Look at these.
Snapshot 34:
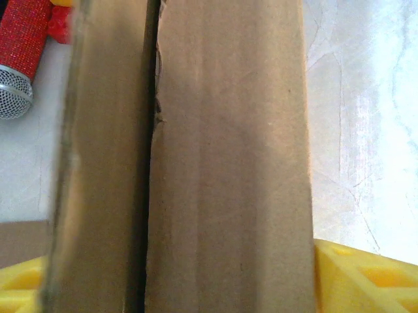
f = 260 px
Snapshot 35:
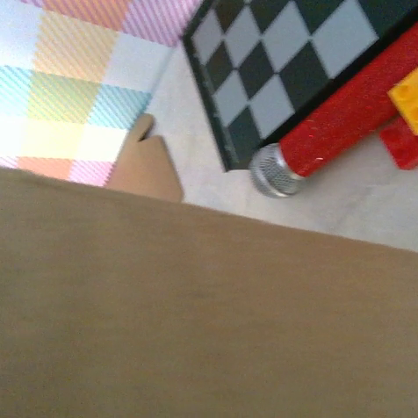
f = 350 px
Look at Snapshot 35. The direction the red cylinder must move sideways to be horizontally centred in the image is left.
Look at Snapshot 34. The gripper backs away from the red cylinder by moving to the right.
